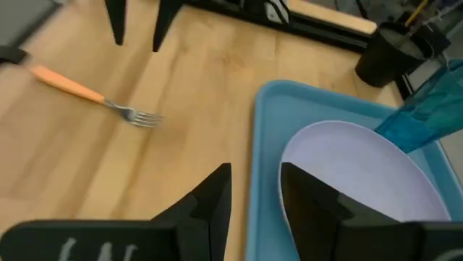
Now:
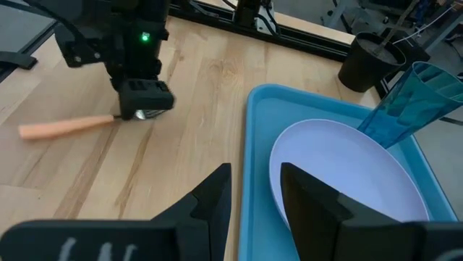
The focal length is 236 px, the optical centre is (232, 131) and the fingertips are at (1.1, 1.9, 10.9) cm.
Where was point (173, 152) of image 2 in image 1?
[176, 155]
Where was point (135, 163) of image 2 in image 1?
[135, 167]
